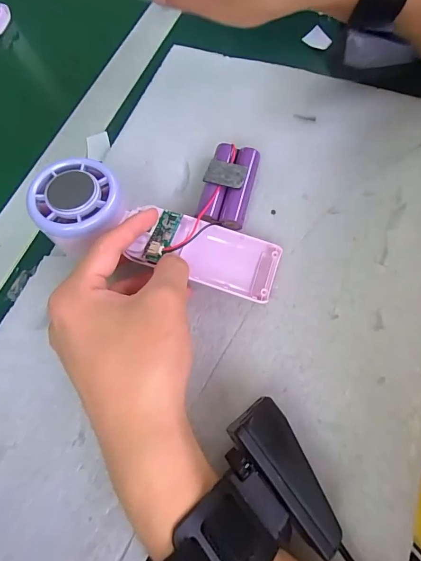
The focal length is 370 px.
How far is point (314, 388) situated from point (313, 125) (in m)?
0.206

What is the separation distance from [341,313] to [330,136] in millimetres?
147

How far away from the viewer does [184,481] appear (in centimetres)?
17.3

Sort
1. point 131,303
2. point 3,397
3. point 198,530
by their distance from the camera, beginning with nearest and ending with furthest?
point 198,530 → point 131,303 → point 3,397

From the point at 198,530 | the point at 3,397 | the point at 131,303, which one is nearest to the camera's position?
the point at 198,530

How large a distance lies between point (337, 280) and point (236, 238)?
0.251 feet

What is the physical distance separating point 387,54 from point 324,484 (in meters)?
0.297

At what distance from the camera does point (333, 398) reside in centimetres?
23.5

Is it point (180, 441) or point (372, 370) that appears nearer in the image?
point (180, 441)

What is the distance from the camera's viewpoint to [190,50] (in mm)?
332

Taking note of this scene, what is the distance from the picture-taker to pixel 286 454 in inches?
8.14

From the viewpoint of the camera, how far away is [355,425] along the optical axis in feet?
0.753

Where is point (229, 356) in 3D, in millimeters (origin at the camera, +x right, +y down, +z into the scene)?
(14, 47, 254)

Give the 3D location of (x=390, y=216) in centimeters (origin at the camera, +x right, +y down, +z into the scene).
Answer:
(13.2, -4.8, 25.7)

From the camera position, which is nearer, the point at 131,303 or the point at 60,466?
the point at 131,303

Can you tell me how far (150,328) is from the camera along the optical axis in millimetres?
192

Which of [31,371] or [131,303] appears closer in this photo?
[131,303]

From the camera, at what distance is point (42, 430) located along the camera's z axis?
258mm

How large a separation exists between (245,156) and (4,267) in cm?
20.6

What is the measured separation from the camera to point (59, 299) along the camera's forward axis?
0.204 m

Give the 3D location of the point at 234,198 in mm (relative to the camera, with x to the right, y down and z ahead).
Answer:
(19, -61, 263)

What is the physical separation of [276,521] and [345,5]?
0.323 meters

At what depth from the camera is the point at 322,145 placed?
0.286 meters
